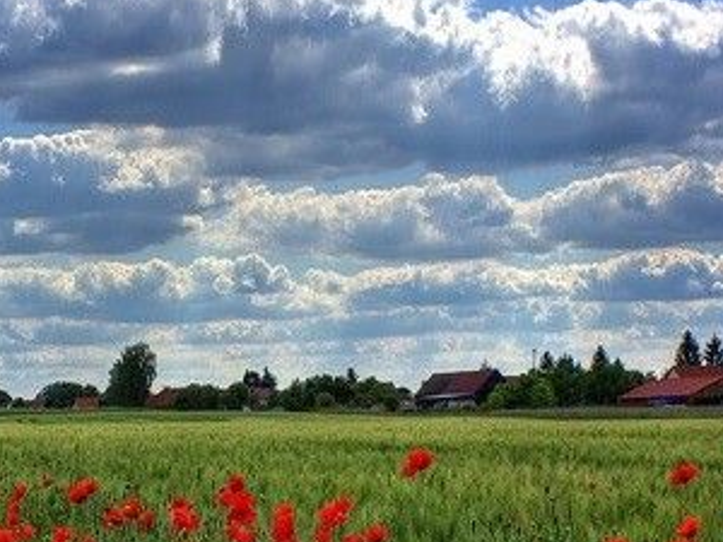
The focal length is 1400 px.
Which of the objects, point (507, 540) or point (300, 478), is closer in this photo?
point (507, 540)

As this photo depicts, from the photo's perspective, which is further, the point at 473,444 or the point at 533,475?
the point at 473,444

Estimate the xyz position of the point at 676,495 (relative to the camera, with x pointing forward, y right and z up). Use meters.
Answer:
(9.97, 2.22, -1.59)

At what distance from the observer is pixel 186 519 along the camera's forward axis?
19.8 ft

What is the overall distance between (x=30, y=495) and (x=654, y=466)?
19.9 ft

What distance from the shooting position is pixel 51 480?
11749 millimetres

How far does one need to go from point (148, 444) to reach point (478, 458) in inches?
240

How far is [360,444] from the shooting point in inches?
854

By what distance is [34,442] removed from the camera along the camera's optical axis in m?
23.0

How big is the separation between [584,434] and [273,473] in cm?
1396

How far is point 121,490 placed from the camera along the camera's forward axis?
10411 mm

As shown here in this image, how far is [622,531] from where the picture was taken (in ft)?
24.8

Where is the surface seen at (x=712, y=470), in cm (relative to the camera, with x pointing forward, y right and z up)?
(1300, 323, -185)

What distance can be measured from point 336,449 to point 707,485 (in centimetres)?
925

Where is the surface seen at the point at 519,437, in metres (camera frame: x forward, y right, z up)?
(24.29, 2.73, -2.89)

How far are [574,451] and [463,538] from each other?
9.57 m

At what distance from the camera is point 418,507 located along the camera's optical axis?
904 centimetres

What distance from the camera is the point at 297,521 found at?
8.16 metres

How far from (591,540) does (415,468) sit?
5.58 ft

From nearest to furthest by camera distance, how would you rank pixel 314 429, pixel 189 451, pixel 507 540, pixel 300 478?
pixel 507 540
pixel 300 478
pixel 189 451
pixel 314 429

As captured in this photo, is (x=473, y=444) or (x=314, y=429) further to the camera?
(x=314, y=429)

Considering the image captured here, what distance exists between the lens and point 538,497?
30.7 ft

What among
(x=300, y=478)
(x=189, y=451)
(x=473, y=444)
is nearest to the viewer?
(x=300, y=478)
